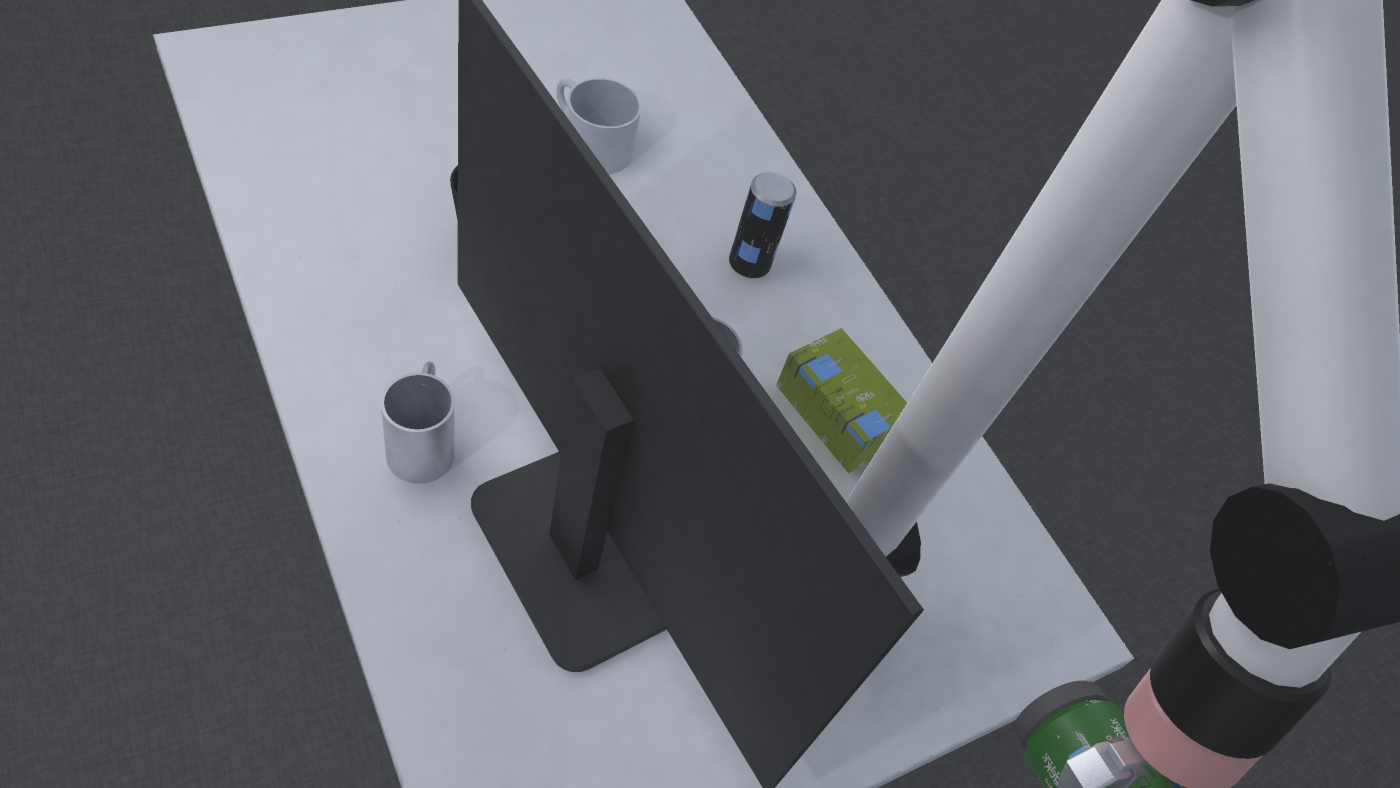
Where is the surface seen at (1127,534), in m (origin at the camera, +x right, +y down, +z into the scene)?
(0.863, 0.284, 2.250)

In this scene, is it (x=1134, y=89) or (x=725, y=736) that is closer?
(x=1134, y=89)

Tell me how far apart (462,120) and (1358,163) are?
707 mm

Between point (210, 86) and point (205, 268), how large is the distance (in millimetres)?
927

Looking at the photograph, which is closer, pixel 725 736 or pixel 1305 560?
pixel 1305 560

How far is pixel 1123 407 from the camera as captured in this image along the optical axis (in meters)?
2.44

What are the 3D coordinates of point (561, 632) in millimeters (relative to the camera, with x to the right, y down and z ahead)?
(-130, 224, 1048)

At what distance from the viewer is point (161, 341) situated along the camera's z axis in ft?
6.90

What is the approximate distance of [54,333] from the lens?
207.1 centimetres

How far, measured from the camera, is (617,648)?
1049 mm

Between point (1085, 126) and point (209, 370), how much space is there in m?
1.86

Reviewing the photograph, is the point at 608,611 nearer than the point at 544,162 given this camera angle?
No

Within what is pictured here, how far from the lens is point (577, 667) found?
1032mm

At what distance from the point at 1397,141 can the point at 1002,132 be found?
1.25 meters

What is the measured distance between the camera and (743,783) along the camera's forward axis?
1009mm

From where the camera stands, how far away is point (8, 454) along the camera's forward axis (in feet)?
6.30

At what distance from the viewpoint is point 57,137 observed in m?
2.33
